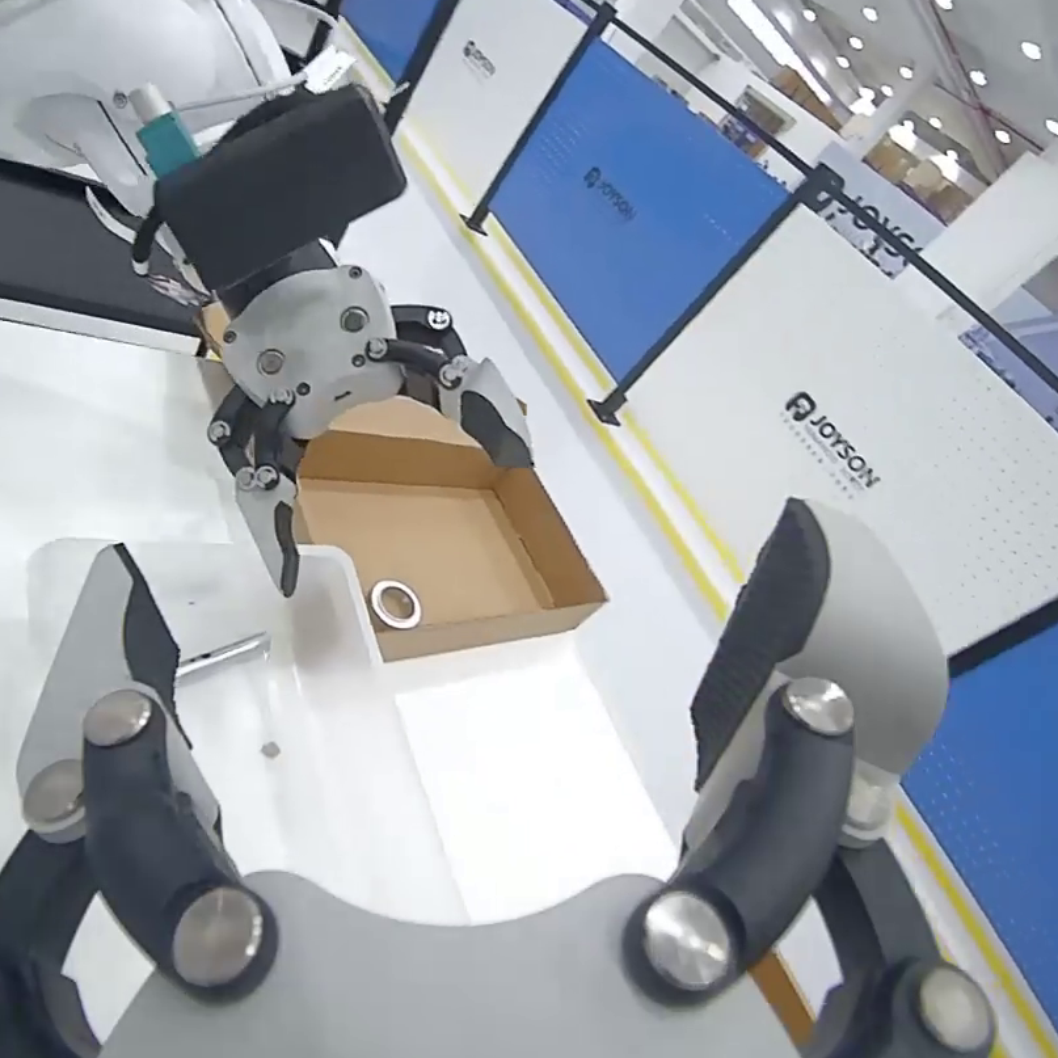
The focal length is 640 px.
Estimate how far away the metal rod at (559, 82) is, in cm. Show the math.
Actual span ≈ 93.7 cm
Endpoints: (471, 227), (608, 4)
Span in the image = √((608 − 471)² + (227 − 4)²) = 262 px
Depth = focal length × actual span ÷ span in the image = 640 × 93.7 ÷ 262 = 228.9 cm
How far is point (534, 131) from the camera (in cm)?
238.6
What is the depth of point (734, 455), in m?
1.854
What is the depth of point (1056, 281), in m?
4.470
